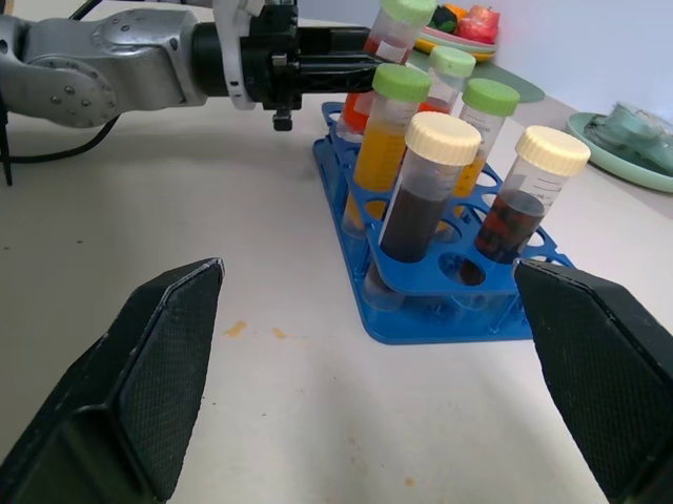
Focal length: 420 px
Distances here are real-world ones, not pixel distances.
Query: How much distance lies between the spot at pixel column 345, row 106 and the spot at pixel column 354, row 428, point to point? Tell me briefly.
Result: Approximately 240 mm.
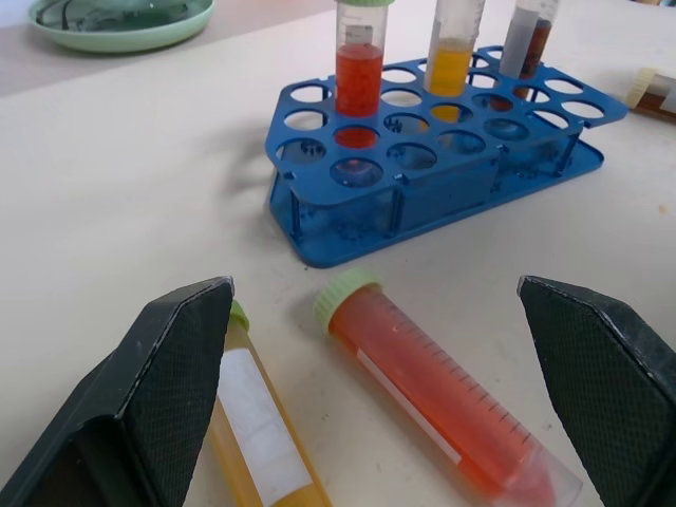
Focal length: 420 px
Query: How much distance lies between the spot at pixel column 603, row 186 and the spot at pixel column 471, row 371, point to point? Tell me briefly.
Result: Approximately 189 mm.
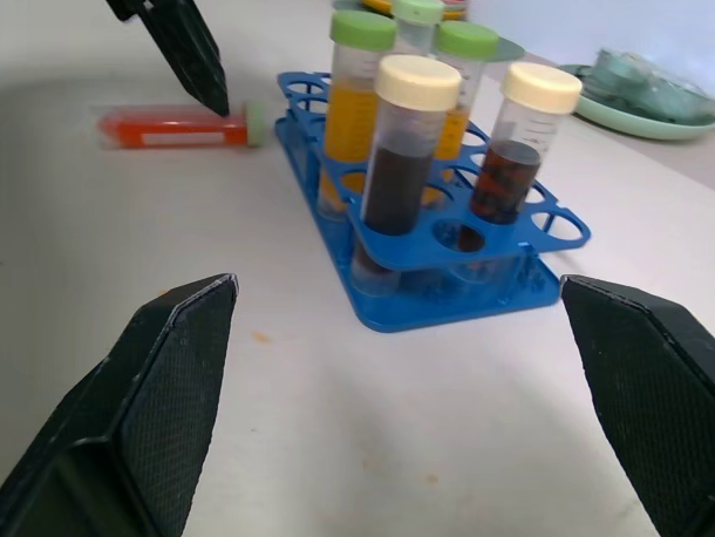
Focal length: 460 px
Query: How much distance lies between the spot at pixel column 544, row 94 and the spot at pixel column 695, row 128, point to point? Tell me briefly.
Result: Approximately 433 mm.
